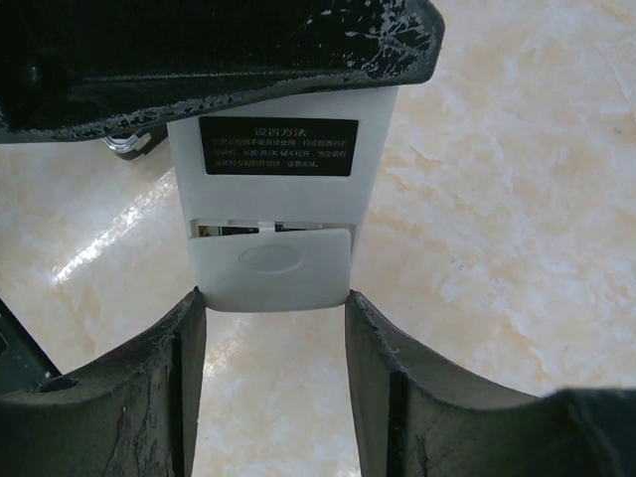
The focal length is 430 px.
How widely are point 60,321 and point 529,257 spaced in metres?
0.350

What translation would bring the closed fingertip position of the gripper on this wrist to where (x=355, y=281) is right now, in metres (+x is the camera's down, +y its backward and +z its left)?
(0.010, -0.171, -0.041)

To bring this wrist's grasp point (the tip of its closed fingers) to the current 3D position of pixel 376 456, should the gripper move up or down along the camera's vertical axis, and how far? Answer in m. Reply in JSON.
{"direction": "down", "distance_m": 0.027}

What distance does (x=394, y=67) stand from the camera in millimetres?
83

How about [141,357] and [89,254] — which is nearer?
[141,357]

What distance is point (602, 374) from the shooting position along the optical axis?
1.053ft

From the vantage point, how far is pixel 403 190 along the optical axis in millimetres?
335

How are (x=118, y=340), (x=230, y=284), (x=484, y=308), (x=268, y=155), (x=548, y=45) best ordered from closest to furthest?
(x=268, y=155) → (x=230, y=284) → (x=118, y=340) → (x=484, y=308) → (x=548, y=45)

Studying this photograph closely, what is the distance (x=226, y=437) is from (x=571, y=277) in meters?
0.279

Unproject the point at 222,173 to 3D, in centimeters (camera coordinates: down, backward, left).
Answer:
(-1.6, -10.7, 2.4)

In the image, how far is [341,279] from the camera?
5.38 inches

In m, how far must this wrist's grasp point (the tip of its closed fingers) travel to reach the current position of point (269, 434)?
0.187

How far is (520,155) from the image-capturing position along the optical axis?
0.348 m

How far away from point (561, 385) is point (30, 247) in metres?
0.401

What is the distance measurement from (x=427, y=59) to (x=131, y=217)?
0.926 ft

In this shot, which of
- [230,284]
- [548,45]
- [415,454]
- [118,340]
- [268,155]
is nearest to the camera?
[415,454]

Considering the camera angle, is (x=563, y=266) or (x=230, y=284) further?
(x=563, y=266)

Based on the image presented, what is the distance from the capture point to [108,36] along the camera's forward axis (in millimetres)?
72

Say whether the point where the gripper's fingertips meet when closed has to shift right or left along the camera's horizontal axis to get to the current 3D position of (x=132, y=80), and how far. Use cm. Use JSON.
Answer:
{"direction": "left", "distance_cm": 2.0}

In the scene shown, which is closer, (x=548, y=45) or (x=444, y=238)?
(x=444, y=238)

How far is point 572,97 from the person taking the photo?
0.361 metres

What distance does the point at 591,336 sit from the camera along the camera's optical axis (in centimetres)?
32.5

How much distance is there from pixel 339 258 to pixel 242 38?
2.81 inches

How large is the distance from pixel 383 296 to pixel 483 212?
0.102m

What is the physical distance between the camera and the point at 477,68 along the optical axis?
14.13 inches

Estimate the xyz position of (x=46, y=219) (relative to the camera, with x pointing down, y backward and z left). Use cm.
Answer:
(-1.5, -30.9, 20.5)

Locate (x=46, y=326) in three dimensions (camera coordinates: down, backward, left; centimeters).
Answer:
(6.4, -29.5, 19.6)
